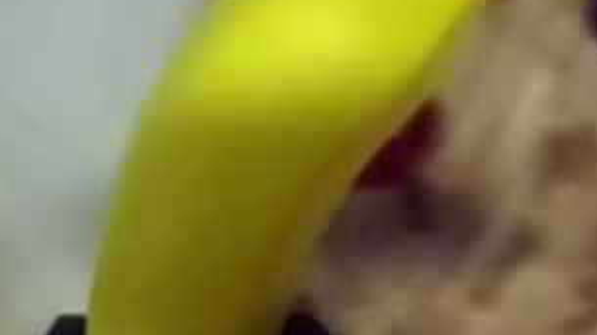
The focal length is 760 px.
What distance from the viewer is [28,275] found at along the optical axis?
1.212ft

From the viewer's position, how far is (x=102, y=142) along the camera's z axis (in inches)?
14.26

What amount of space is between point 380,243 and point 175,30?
0.14 m

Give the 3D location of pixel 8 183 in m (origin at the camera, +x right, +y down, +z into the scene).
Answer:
(-0.149, 0.008, 0.372)

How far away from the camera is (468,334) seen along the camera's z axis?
32.9 centimetres

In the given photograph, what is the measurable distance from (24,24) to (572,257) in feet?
0.96

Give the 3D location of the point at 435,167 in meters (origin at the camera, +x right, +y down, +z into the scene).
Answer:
(0.061, 0.000, 0.333)

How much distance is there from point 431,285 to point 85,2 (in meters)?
0.22

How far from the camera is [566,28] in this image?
324 millimetres

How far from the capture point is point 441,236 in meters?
0.33

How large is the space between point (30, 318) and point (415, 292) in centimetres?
19.6

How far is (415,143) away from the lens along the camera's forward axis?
0.33 m

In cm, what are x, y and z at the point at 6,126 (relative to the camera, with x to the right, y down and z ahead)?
(-15.0, -2.2, 37.2)

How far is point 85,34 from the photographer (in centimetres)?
36.4

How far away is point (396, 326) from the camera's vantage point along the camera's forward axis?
0.33 m

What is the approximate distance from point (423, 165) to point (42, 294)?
0.20 m

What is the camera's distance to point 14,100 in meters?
0.37
